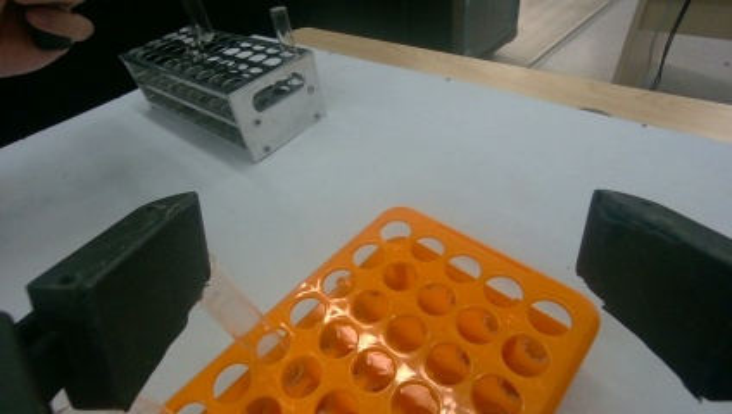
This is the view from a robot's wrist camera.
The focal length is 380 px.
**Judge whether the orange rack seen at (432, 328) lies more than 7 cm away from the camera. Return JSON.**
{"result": true}

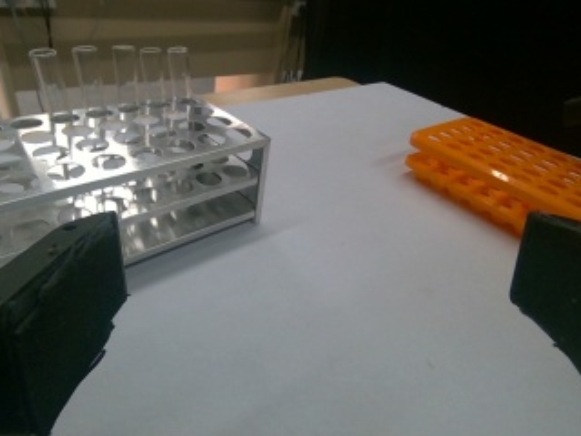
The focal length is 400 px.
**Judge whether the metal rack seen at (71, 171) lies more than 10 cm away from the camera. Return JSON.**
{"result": true}

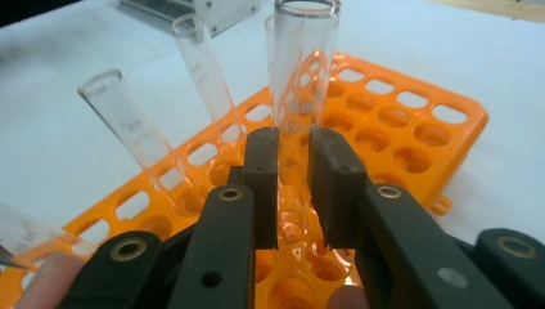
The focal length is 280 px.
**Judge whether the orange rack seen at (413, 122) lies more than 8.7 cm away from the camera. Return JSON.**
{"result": true}

